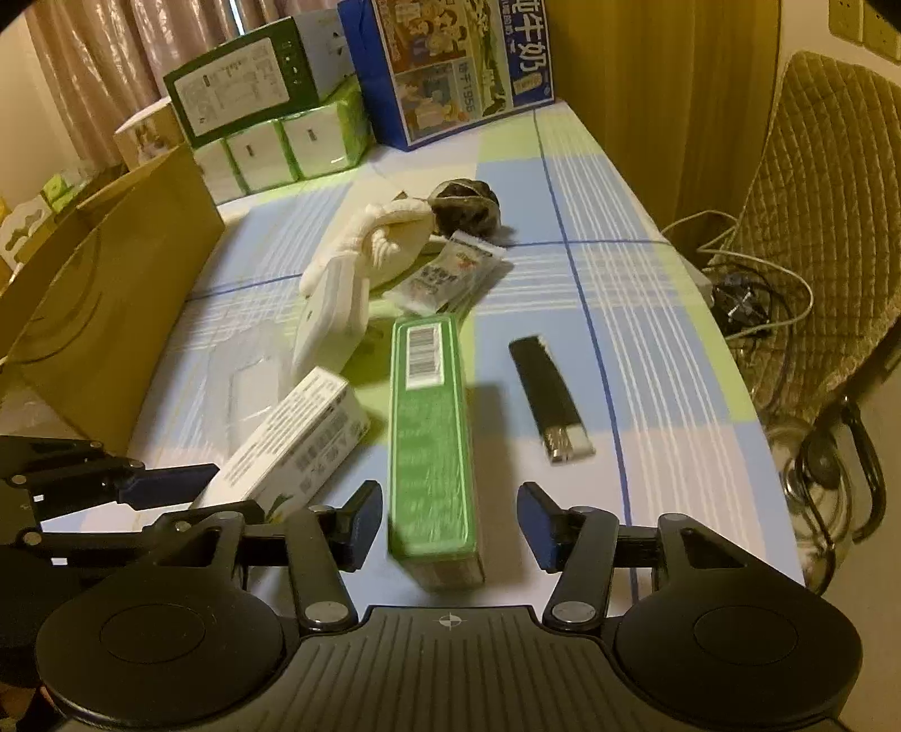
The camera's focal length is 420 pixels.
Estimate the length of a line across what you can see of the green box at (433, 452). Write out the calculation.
Real size ≈ 2.7 cm
Edges: (389, 457), (470, 449)
Size in pixels = √((470 - 389)² + (457 - 449)²) = 81 px
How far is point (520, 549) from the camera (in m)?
0.182
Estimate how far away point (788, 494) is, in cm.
29.4
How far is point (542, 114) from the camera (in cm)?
51.5
